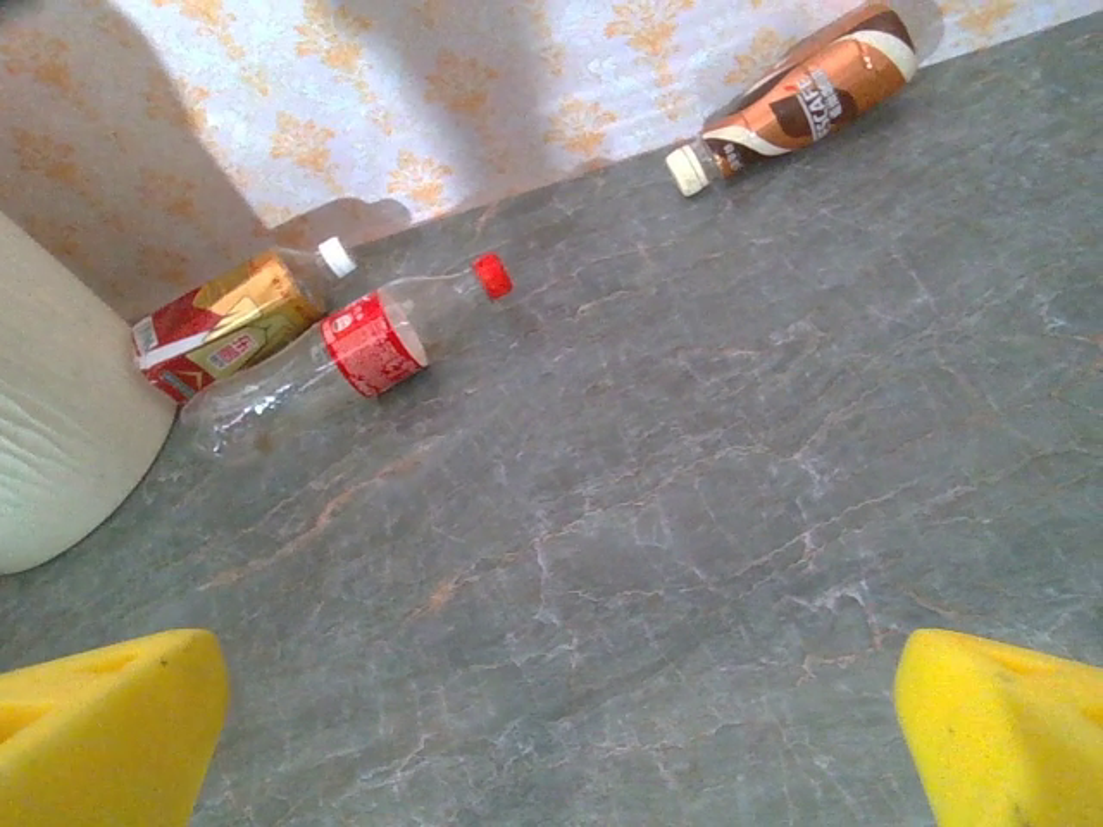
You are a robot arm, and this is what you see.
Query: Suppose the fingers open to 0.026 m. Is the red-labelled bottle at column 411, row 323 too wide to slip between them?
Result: Yes.
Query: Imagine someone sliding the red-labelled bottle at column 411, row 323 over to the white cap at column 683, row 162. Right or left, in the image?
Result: right
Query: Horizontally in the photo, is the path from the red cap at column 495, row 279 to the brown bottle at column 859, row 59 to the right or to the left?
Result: right
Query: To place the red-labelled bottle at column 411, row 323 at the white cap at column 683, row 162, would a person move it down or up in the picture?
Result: up
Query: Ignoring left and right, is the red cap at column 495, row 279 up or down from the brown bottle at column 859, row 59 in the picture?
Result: down
